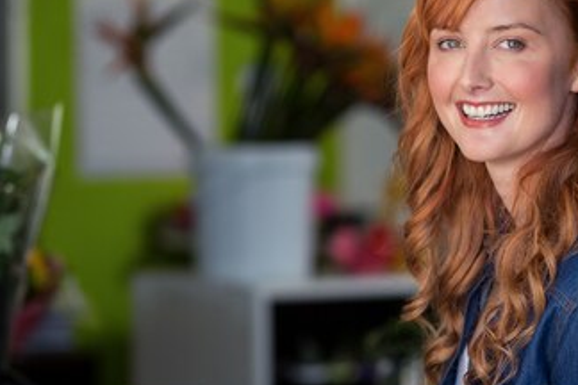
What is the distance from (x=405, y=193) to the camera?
181cm

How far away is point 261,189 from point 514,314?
2617mm

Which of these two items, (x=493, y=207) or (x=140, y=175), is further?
(x=140, y=175)

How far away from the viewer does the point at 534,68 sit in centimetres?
155

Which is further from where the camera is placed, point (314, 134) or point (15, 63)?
point (15, 63)

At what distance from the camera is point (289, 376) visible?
14.0 feet

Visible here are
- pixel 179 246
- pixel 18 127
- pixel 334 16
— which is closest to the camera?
pixel 18 127

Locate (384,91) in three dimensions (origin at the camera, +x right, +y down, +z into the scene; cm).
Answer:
(21, -22, 392)

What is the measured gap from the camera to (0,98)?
628 centimetres

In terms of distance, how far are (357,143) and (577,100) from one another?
17.3 ft

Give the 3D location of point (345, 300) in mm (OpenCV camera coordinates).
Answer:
(140, 270, 4441)

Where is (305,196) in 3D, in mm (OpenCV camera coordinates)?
(40, 11, 4207)

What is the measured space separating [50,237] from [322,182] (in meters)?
1.12

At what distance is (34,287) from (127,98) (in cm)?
354

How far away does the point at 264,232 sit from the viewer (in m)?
4.18

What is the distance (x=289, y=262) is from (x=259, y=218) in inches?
5.3

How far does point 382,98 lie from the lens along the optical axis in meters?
3.96

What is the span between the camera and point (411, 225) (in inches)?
70.3

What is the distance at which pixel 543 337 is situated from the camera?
152 cm

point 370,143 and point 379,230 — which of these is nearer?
point 379,230

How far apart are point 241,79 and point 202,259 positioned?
2.47 m

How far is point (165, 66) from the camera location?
655 cm

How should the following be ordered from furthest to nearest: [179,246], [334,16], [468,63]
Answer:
[179,246] > [334,16] > [468,63]
